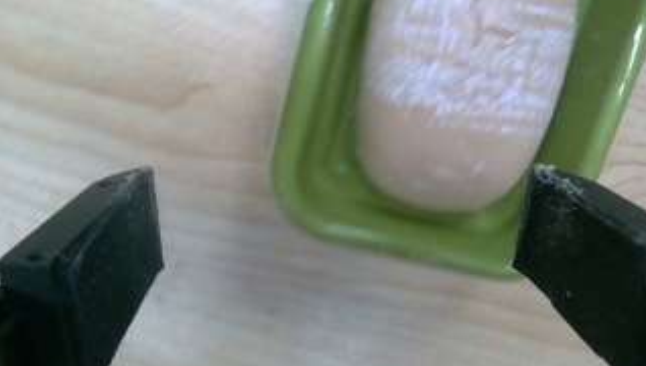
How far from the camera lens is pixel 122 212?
80 millimetres

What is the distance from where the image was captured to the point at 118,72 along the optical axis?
0.486 feet

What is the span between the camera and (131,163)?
155 millimetres

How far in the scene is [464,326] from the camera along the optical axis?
17.8cm

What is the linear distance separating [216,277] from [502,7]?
0.131 metres

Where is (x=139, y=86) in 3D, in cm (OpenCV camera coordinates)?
(-6.3, -3.3, 14.9)

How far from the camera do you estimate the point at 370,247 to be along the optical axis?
130 mm

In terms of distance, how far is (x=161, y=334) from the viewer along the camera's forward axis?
175 millimetres

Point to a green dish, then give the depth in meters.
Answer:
(315, 177), 0.131 meters

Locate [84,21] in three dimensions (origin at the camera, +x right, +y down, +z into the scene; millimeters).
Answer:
(-80, -54, 144)

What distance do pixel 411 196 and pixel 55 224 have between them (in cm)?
9.2

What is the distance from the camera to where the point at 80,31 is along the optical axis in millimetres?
145

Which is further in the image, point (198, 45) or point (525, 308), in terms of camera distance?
point (525, 308)

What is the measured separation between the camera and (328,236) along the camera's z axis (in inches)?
5.03

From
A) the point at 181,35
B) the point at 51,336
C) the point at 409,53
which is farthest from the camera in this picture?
the point at 181,35

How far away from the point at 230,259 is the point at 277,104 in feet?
0.198

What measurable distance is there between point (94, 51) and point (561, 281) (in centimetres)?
15.1

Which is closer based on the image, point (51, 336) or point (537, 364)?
point (51, 336)
